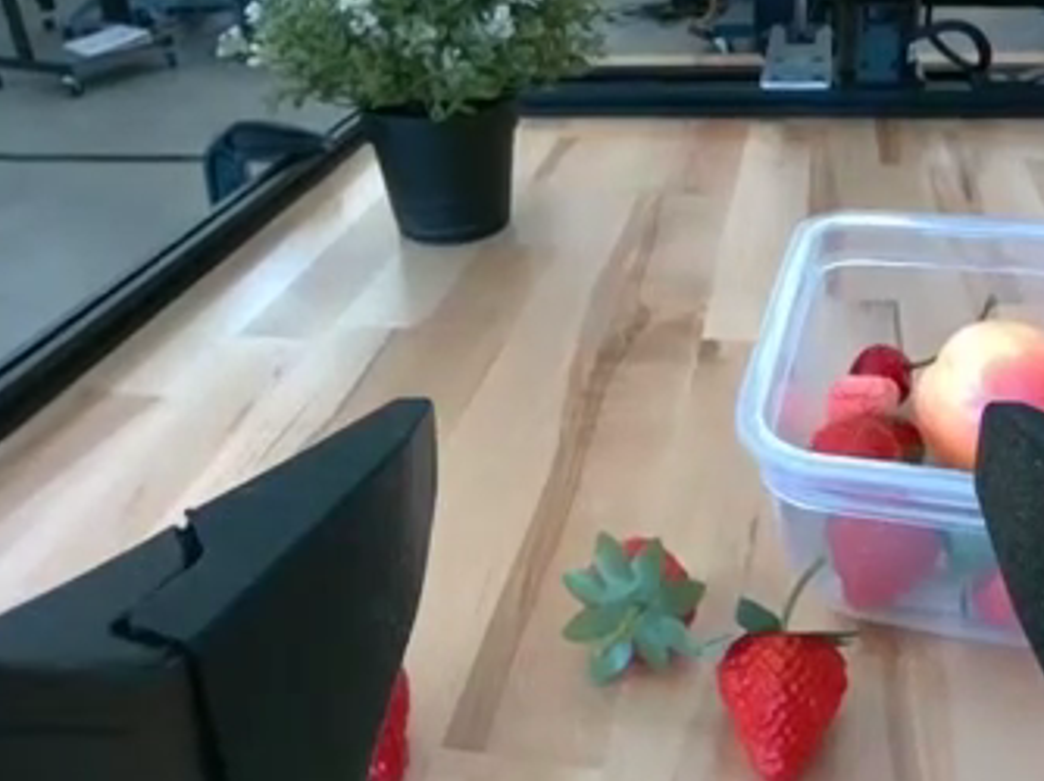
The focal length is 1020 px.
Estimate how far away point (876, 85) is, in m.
0.698
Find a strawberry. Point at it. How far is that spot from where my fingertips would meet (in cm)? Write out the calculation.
Where the fingertips would meet: pixel (712, 444), depth ~ 11.0 cm
Strawberry: pixel (779, 676), depth ~ 25.5 cm
Ahead = object depth - fingertip depth = 25.5 - 11.0 = 14.5 cm
Right of the fingertips ~ 3.1 cm
Down from the fingertips ~ 8.4 cm
Straight-line distance = sqrt(ahead**2 + right**2 + down**2) = sqrt(14.5**2 + 3.1**2 + 8.4**2) = 17.0 cm
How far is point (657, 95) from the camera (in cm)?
71.6
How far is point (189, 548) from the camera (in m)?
0.070
